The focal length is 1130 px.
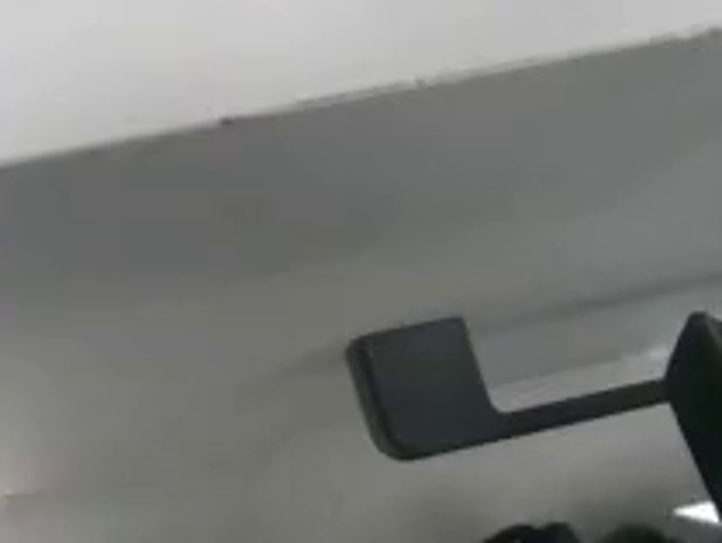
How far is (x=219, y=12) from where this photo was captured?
4.44 inches

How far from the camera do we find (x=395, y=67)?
0.12 m

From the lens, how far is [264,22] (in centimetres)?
11.4

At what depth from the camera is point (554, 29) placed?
11.7cm

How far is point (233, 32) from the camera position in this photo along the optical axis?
0.11m

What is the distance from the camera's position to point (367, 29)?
11.5 centimetres
